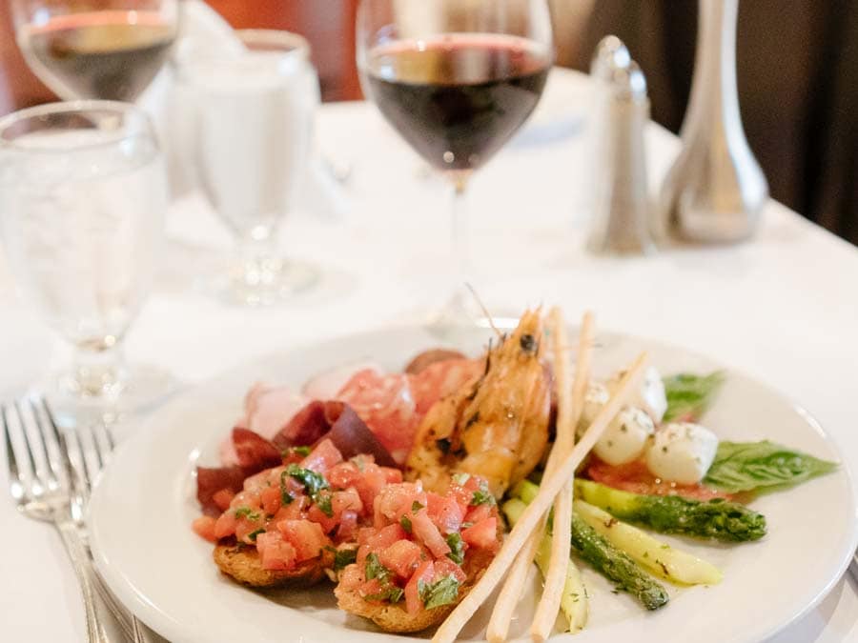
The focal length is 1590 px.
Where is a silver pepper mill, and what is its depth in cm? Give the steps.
Position in the image: (620, 154)
Edges: (614, 36), (622, 253)
Apparent size = √((622 − 614)² + (253 − 36)²) = 217 px
Actual size ≈ 12.1 cm
Distance from the camera = focal length × actual size / apparent size = 1590 × 12.1 / 217 = 88.7 cm
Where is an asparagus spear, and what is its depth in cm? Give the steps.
Position in the image: (676, 512)
Edges: (575, 493), (764, 530)
Apparent size = √((764 − 575)² + (530 − 493)²) = 193 px
Actual size ≈ 7.3 cm
Distance from the camera = focal length × actual size / apparent size = 1590 × 7.3 / 193 = 60.1 cm
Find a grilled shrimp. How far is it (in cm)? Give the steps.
Position in the image: (489, 418)
Edges: (436, 491), (541, 319)
Apparent size = √((541 − 436)² + (491 − 319)²) = 202 px
Actual size ≈ 8.3 cm
Distance from the camera = focal length × actual size / apparent size = 1590 × 8.3 / 202 = 65.3 cm
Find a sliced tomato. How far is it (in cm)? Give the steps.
Position in the image: (646, 482)
Edges: (587, 469), (732, 497)
Apparent size = √((732 − 587)² + (497 − 469)²) = 148 px
Actual size ≈ 6.0 cm
Distance from the camera = focal length × actual size / apparent size = 1590 × 6.0 / 148 = 64.5 cm
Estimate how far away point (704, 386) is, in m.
0.68
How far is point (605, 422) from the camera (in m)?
0.64
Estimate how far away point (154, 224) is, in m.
0.74
